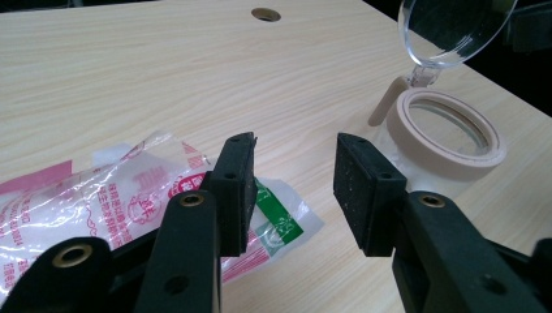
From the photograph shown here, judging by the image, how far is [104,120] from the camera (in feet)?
0.870

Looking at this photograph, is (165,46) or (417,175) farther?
(165,46)

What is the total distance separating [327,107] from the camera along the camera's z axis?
0.337m

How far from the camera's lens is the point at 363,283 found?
211 millimetres

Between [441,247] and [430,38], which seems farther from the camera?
[430,38]

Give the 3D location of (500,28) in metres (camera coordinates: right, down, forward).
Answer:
(0.162, -0.092, 0.202)

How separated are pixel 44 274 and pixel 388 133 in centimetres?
20.2

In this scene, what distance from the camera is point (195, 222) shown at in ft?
0.212

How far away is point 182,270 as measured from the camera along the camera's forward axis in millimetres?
52

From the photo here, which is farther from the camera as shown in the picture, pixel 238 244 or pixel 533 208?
pixel 533 208

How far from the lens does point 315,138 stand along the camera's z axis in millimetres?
299

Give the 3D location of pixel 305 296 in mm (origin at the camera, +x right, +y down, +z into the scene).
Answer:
(21, 98, 198)

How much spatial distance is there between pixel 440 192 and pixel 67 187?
24.0cm

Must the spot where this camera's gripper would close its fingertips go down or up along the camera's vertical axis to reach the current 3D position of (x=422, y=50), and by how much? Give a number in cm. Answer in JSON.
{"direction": "up", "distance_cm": 8.2}

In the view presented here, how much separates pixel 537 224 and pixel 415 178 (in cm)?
18.5

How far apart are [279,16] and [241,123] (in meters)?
0.277

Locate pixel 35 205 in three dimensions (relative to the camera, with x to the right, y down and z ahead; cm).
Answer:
(-13.1, 2.7, 15.3)

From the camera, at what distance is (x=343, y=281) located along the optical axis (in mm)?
209

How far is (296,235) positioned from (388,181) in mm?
82

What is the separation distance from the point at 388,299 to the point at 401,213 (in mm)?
165

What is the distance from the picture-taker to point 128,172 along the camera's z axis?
173 mm

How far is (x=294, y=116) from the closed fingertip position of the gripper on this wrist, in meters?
0.210

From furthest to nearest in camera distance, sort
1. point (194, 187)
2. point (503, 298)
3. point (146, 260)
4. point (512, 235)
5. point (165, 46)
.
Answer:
point (165, 46)
point (512, 235)
point (194, 187)
point (146, 260)
point (503, 298)

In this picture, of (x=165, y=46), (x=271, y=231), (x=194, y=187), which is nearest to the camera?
(x=271, y=231)

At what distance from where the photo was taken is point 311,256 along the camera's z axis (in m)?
0.217

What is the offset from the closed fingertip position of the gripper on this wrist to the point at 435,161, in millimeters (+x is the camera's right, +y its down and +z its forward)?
(93, 1, 69)

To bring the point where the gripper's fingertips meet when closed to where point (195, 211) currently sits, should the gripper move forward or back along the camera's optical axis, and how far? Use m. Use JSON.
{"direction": "back", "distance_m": 0.043}
